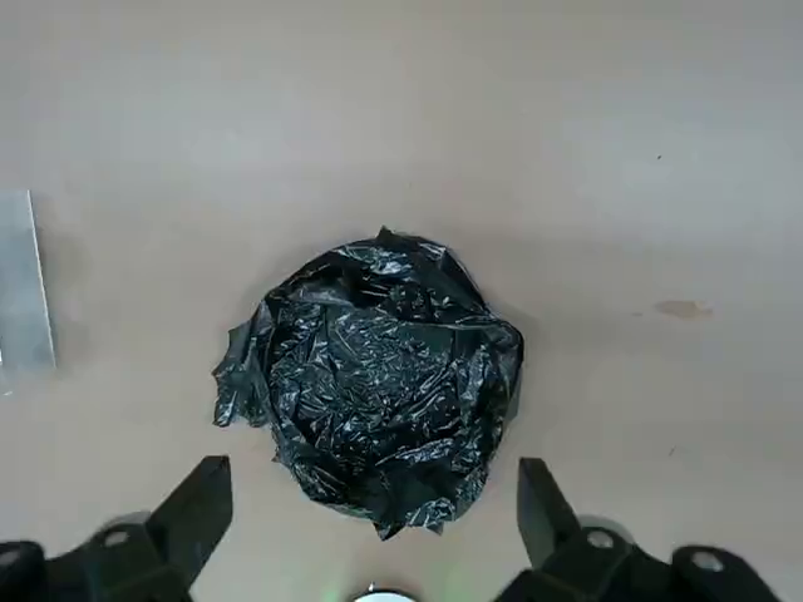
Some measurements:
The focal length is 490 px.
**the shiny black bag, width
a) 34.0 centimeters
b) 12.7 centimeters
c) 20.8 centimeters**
a) 34.0 centimeters

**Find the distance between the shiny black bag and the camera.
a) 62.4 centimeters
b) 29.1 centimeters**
a) 62.4 centimeters

